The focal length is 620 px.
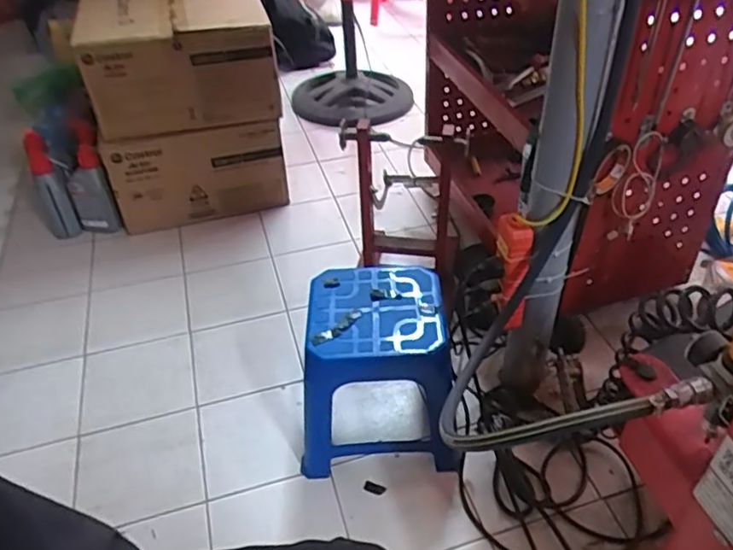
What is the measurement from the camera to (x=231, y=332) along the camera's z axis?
4.472 ft

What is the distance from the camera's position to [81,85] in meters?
1.584

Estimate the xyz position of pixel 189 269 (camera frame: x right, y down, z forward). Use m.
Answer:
(-0.428, -0.013, 1.559)

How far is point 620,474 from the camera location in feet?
3.366

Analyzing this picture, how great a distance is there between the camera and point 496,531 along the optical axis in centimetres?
96.7

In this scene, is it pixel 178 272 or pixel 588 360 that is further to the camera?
pixel 178 272

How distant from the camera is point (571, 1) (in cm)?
71.1

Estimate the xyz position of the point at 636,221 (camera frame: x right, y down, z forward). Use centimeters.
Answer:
(50.0, -9.9, 112.2)

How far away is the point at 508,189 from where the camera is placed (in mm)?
1676

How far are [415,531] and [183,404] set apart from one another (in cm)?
50.3

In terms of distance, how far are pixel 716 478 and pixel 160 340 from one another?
1.096 m

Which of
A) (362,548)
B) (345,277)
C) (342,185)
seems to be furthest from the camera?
(342,185)

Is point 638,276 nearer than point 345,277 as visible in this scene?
No

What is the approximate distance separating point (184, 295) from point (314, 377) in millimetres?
638

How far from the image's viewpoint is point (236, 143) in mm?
1600

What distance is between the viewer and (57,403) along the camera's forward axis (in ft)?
4.013

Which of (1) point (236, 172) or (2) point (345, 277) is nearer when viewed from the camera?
(2) point (345, 277)

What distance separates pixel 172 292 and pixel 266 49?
1.995ft

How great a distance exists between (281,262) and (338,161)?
1.598ft

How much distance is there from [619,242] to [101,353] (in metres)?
1.063

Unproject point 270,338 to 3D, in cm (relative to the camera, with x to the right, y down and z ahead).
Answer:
(-20.0, 13.3, 132.5)

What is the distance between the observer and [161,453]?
1116 millimetres

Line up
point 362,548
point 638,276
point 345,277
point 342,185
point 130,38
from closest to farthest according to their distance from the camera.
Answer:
point 362,548 < point 345,277 < point 638,276 < point 130,38 < point 342,185
